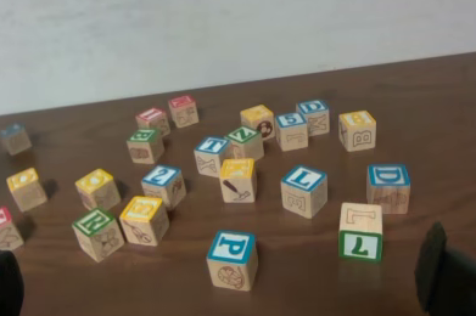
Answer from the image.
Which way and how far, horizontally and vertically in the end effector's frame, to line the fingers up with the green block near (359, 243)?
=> Right: 10.4 cm / down: 11.6 cm.
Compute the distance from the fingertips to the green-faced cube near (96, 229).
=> 25.8 cm.
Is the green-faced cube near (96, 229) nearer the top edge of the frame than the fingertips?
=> Yes.
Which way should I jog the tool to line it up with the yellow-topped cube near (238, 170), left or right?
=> Right.
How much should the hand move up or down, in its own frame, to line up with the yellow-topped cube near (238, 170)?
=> Down: 10.5 cm.
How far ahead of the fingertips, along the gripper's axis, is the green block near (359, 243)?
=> 16.2 cm.
